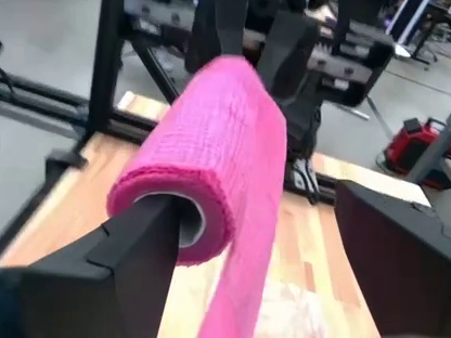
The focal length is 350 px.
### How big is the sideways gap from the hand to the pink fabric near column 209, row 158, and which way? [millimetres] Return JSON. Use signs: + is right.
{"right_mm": -15}

